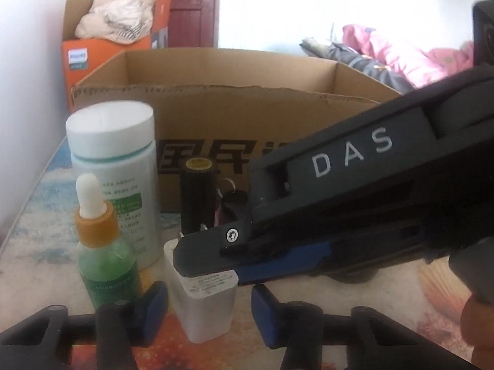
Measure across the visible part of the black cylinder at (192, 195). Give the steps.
True size ≈ 2.2 cm
Endpoints: (180, 195), (216, 195)
Size in pixels = 216 - 180 = 36 px
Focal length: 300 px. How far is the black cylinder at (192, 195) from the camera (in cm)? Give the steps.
Distance from the camera = focal length · true size / size in pixels = 300 · 2.2 / 36 = 18.3 cm
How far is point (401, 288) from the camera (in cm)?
19.8
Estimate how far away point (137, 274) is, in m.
0.15
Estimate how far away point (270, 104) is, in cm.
19.3
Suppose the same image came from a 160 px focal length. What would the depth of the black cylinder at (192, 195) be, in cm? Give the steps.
Distance from the camera = focal length · true size / size in pixels = 160 · 2.2 / 36 = 9.8 cm
